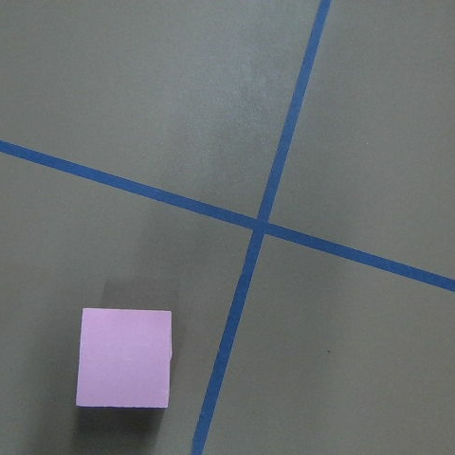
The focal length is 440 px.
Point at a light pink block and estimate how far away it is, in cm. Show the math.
Pixel: (124, 343)
Edges: (122, 407), (125, 310)
Apparent span = sqrt((125 - 122)**2 + (407 - 310)**2) = 97 px
Physical span ~ 6.2 cm
Depth = focal length * physical span / apparent span = 440 * 6.2 / 97 = 28.1 cm
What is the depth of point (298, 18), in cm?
42.4
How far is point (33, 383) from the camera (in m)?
0.34
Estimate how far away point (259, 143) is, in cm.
39.5
